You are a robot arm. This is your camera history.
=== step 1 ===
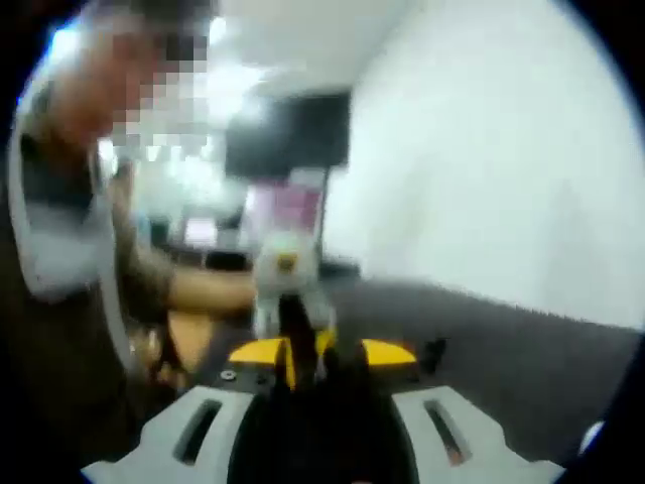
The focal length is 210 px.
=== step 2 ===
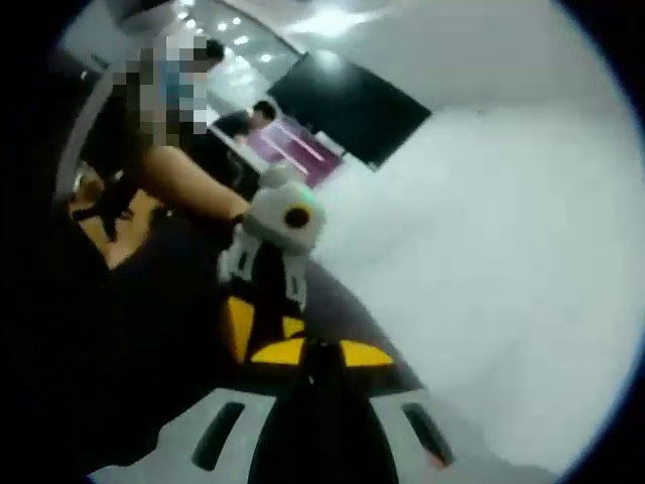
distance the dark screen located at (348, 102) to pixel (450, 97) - 1.410 metres
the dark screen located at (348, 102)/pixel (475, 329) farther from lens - the dark screen located at (348, 102)
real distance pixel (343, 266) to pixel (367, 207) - 0.448 metres
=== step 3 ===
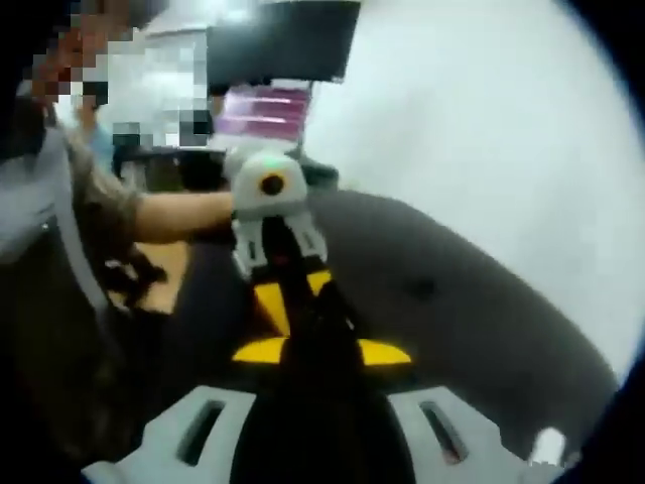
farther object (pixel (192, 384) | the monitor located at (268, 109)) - the monitor located at (268, 109)
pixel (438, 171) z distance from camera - 0.660 metres
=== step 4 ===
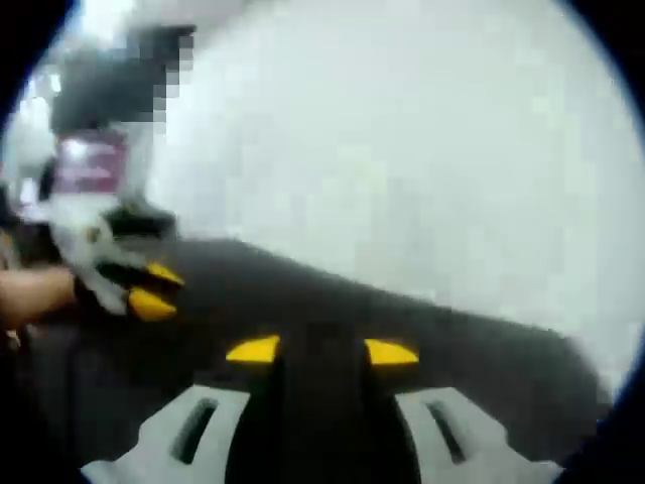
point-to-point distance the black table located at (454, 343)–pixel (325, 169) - 0.525 metres
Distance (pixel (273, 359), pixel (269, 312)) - 0.261 metres
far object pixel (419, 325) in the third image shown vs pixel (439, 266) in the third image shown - pixel (439, 266) in the third image shown
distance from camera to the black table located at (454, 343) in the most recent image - 0.273 metres
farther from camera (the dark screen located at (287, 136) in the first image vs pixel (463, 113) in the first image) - the dark screen located at (287, 136) in the first image
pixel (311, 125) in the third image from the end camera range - 0.754 metres
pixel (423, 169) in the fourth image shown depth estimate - 0.440 metres
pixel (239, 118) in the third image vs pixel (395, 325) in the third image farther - pixel (239, 118) in the third image
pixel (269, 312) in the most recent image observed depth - 0.329 metres
